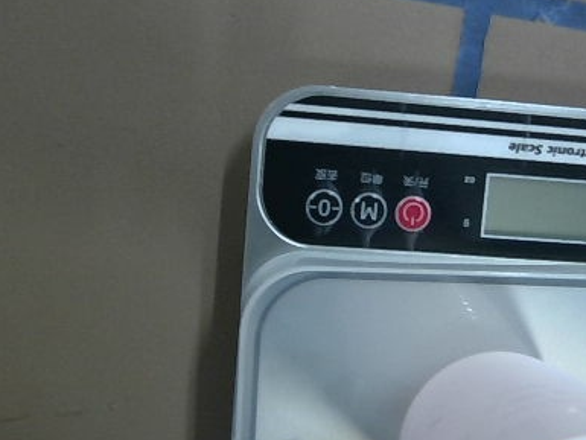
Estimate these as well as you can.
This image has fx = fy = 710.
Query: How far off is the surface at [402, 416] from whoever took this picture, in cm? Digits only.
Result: 22.3
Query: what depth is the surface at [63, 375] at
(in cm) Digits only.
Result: 25.4
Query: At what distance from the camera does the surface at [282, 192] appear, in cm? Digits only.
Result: 22.8
